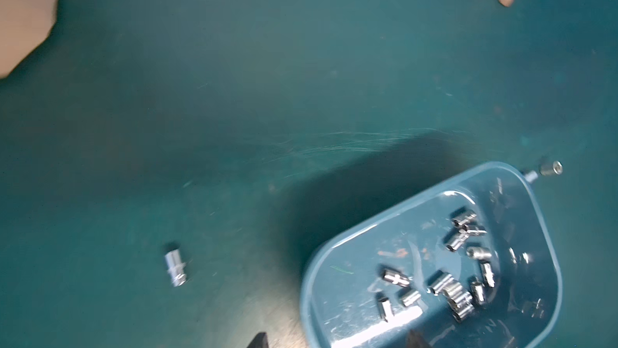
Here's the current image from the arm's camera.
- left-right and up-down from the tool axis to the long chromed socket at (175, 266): Left 0.130 m; down 0.065 m.
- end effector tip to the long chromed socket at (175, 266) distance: 0.172 m.
